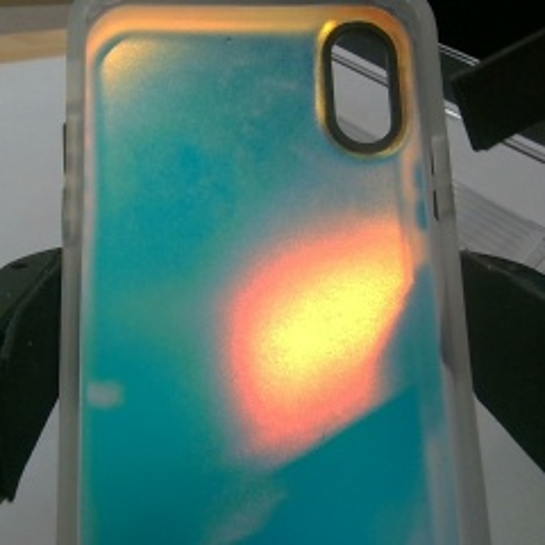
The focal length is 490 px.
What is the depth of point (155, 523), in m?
0.07
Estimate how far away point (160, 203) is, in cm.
8.2
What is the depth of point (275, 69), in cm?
8.5
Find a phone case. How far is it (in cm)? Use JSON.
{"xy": [266, 403], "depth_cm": 7.8}
